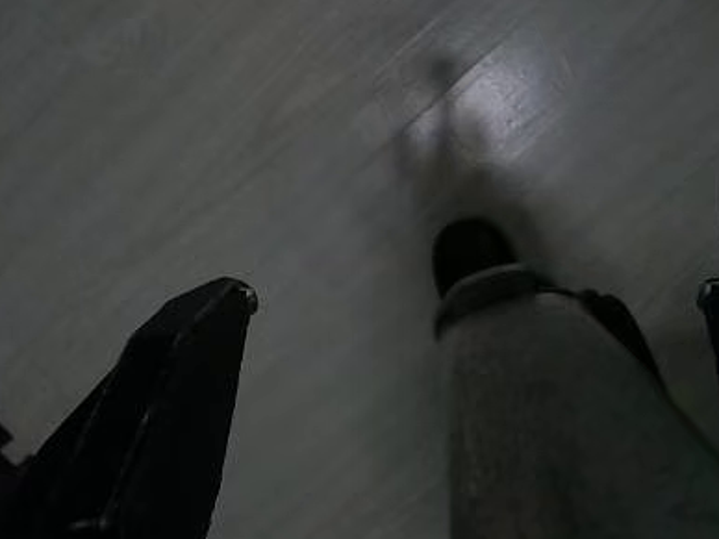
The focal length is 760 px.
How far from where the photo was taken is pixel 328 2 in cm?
58.8

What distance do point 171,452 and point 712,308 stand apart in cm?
7.8

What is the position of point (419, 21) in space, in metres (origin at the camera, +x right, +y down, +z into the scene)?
(0.048, -0.195, 0.581)

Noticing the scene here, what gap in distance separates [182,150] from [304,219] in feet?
0.37

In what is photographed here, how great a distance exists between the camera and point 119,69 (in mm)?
618

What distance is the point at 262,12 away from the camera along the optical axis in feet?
1.96

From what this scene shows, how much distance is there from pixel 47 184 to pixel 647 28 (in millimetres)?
498

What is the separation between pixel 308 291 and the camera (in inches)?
24.94

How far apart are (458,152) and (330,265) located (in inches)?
5.48

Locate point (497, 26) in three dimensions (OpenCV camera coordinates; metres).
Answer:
(0.108, -0.189, 0.573)

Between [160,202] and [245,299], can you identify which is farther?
[160,202]

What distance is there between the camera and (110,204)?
0.64m

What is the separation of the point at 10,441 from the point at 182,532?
0.69 meters

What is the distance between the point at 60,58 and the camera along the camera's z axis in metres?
0.62

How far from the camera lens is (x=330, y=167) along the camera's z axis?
2.015 ft

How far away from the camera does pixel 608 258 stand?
0.59 meters

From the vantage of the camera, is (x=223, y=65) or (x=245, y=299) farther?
(x=223, y=65)

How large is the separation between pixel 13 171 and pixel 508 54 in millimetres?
414

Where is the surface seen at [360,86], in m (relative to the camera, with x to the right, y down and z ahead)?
(0.002, -0.147, 0.599)

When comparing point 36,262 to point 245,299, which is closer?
point 245,299

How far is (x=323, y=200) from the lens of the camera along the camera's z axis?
0.62 m
